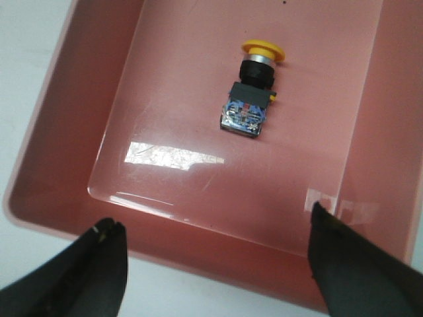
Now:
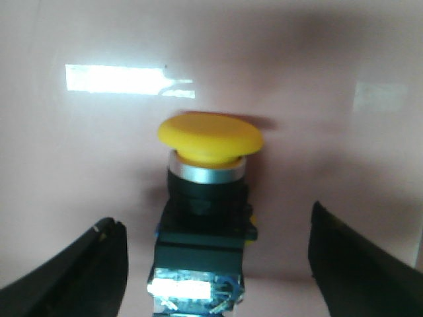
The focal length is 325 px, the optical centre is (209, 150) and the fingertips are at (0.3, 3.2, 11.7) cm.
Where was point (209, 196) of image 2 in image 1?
[260, 68]
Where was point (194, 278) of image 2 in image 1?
[245, 106]
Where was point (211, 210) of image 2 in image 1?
[259, 76]
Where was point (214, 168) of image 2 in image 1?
[265, 57]
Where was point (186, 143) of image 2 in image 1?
[256, 41]
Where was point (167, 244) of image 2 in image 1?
[237, 88]
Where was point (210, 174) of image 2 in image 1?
[263, 58]
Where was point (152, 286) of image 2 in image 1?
[224, 108]
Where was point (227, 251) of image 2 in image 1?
[262, 96]
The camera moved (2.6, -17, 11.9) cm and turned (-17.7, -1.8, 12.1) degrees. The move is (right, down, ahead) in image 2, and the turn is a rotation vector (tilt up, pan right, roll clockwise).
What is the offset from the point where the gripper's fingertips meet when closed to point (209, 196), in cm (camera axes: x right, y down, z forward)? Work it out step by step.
Match in image 1: (260, 68)
Lens distortion: small
Corrected for the turn = (260, 68) rotated by (17.7, 1.8, -12.1) degrees = (246, -64)
Disparity in y = -64 - 196 = -260 px
Pixels from centre = -64 - 150 = -214 px
Depth = (focal length · move down - pixels from centre · move ahead) / disparity = (325 · (-17) - (-214) · 11.9) / (-260) = (-5525 - (-2546.6)) / (-260) = -2978.4 / (-260) = 11.5 cm
Right of the camera = (x - centre x) · depth / focal length = (209 - 209) · 11.5 / 325 = 0.0 cm
Down from the camera = (y - centre y) · depth / focal length = (196 - 150) · 11.5 / 325 = 1.6 cm
From the fingertips = (right, down, depth) - fingertips = (0.0, 1.6, 11.5) - (0.3, 3.2, 11.7) = (-0.3, -1.6, -0.2) cm
Between the fingers? maybe
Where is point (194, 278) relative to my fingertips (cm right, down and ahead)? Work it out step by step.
Match in image 1: (245, 106)
Lens distortion: small
Corrected for the turn = (245, 106) rotated by (17.7, 1.8, -12.1) degrees = (237, -13)
Disparity in y = -13 - 278 = -291 px
Pixels from centre = -13 - 150 = -163 px
Depth = (focal length · move down - pixels from centre · move ahead) / disparity = (325 · (-17) - (-163) · 11.9) / (-291) = (-5525 - (-1939.7)) / (-291) = -3585.3 / (-291) = 12.3 cm
Right of the camera = (x - centre x) · depth / focal length = (194 - 209) · 12.3 / 325 = -0.6 cm
Down from the camera = (y - centre y) · depth / focal length = (278 - 150) · 12.3 / 325 = 4.8 cm
From the fingertips = (right, down, depth) - fingertips = (-0.6, 4.8, 12.3) - (0.3, 3.2, 11.7) = (-0.9, 1.6, 0.6) cm
Between the fingers? maybe
